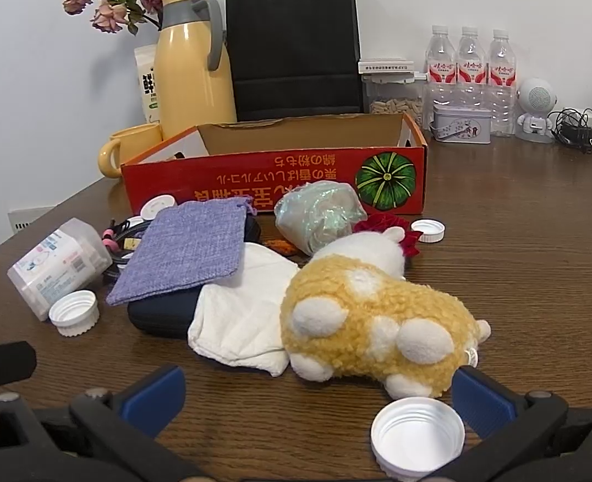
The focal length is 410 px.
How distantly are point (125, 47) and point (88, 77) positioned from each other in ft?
0.495

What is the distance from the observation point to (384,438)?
0.164m

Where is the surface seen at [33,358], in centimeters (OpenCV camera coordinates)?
(-13.2, 5.5, 16.7)

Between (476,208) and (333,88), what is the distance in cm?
42.6

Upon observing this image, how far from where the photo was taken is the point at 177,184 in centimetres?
42.6

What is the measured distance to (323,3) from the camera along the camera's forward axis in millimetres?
667

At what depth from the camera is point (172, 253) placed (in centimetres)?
29.3

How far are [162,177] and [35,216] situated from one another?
1068mm

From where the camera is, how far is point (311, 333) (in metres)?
0.189

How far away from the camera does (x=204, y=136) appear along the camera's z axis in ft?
2.078

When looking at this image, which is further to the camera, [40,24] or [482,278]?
[40,24]

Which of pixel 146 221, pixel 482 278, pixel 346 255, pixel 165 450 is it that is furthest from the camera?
pixel 146 221

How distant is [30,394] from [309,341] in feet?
0.631

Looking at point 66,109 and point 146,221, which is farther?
point 66,109

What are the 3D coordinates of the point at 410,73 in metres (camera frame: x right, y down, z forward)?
(0.196, -0.297, 0.656)

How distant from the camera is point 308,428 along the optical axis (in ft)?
0.613

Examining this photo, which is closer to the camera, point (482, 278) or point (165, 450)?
point (165, 450)

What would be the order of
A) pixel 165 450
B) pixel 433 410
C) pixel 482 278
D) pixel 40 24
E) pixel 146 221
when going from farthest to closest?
pixel 40 24 → pixel 146 221 → pixel 482 278 → pixel 433 410 → pixel 165 450

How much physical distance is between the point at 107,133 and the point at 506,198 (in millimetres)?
985

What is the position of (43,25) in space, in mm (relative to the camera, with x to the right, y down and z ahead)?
(-741, -640, 902)

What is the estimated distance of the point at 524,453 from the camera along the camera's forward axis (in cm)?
6.1

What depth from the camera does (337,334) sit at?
18.8 cm

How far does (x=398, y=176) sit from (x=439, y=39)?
51.9 cm
